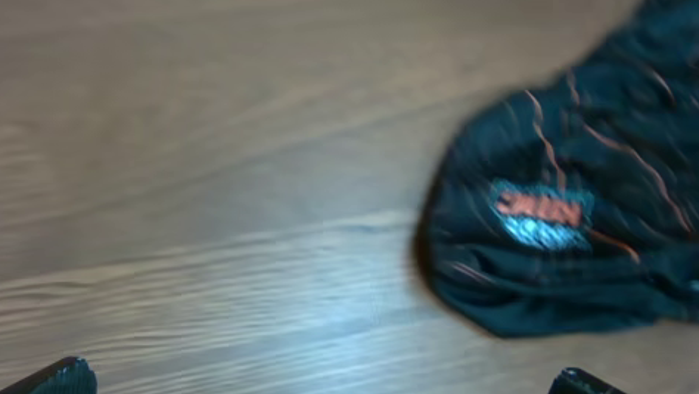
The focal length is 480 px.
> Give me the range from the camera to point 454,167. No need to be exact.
Roughly 360 mm
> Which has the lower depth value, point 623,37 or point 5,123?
Point 5,123
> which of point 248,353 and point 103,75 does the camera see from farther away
Point 103,75
